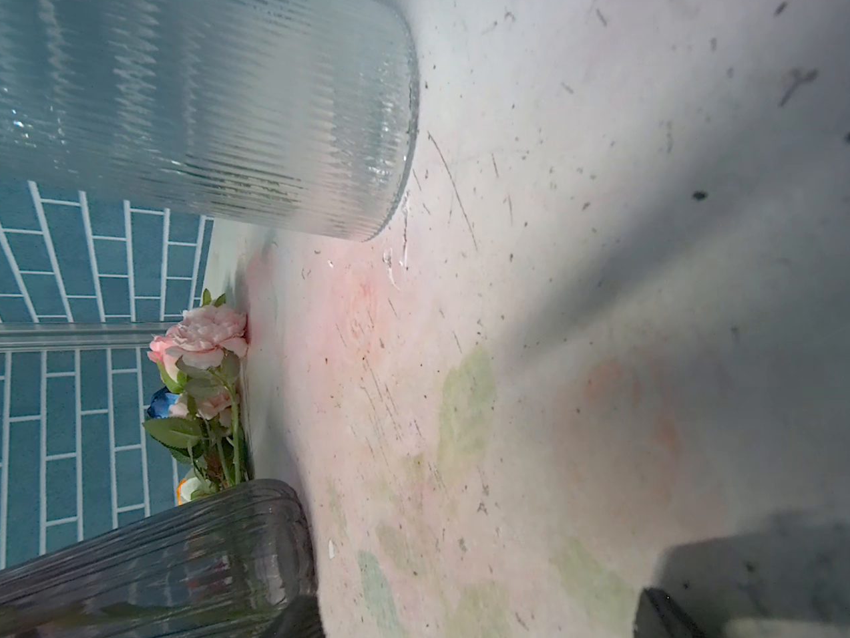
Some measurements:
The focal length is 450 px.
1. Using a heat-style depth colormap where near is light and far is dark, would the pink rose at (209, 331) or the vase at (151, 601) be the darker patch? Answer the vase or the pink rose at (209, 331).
the pink rose
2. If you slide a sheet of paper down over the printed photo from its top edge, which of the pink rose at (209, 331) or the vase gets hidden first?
the pink rose
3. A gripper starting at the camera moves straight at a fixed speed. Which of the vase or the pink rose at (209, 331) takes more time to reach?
the pink rose
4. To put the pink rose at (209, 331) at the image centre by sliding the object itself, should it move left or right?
right
